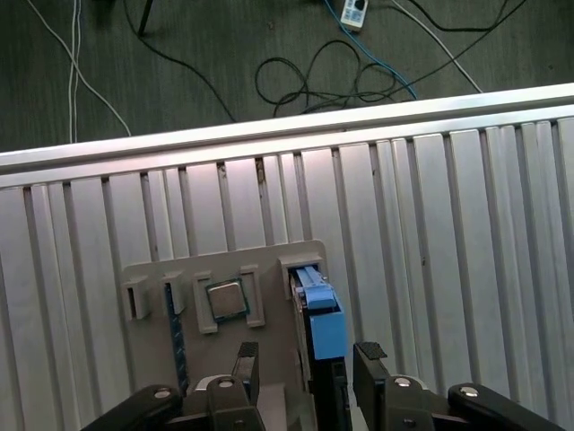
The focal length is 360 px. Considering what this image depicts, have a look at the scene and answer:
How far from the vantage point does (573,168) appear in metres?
0.380

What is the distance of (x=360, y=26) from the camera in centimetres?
121.0

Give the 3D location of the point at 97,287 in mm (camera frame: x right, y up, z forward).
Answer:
(-194, -70, 365)

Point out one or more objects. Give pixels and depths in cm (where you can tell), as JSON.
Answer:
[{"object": "disk", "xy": [316, 280]}, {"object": "grey fixture tray", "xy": [269, 256], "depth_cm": 36.2}, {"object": "processor chip", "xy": [224, 300], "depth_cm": 34.8}]

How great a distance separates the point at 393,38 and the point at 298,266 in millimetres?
1185

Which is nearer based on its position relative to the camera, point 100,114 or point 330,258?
point 330,258

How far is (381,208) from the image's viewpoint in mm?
377

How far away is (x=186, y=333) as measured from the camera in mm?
361

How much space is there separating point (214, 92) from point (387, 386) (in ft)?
4.043

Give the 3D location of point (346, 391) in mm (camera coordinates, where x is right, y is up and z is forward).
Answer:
(38, -106, 217)

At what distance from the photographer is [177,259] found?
14.26 inches

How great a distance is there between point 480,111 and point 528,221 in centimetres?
12.9

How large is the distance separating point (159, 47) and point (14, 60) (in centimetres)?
48.8

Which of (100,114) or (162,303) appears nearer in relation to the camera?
(162,303)

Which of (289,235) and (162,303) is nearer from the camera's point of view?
(162,303)

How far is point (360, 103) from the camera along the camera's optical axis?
122.9cm

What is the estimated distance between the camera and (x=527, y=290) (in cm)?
38.0

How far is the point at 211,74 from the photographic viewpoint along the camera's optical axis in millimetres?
1209
